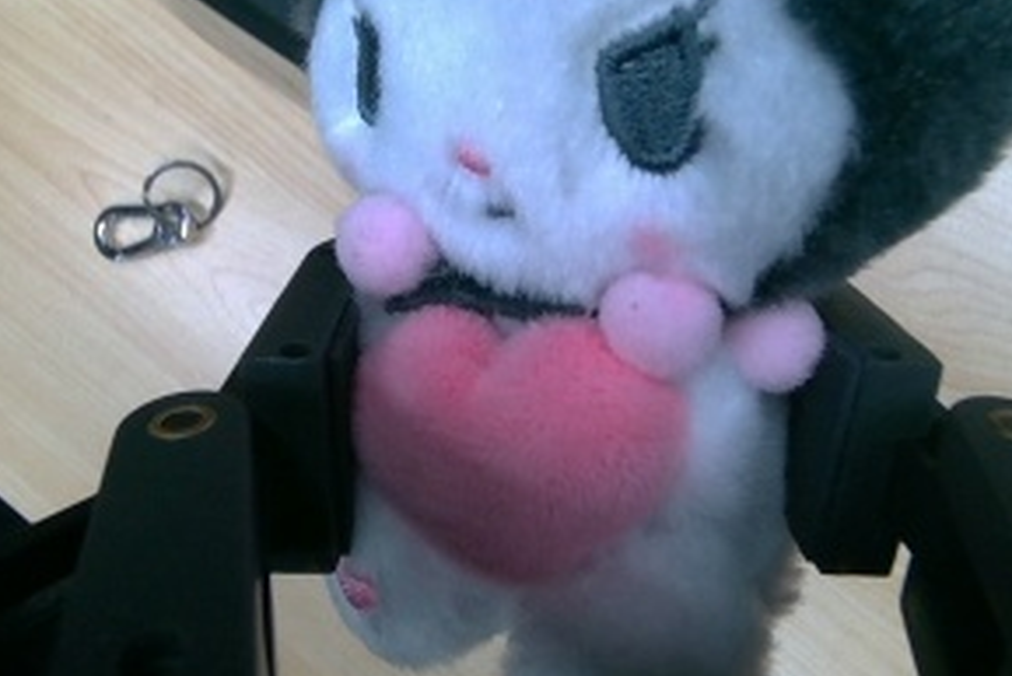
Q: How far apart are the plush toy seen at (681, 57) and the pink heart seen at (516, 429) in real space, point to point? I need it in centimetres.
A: The plush toy seen at (681, 57) and the pink heart seen at (516, 429) sit about 3.7 cm from each other.
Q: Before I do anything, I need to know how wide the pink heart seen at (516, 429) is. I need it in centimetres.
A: The pink heart seen at (516, 429) measures 3.1 cm across.
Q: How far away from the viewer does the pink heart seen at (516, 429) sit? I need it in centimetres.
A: In camera coordinates, the pink heart seen at (516, 429) has a depth of 7.3 cm.
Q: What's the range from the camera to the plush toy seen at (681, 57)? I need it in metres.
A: The plush toy seen at (681, 57) appears at a camera distance of 0.061 m.
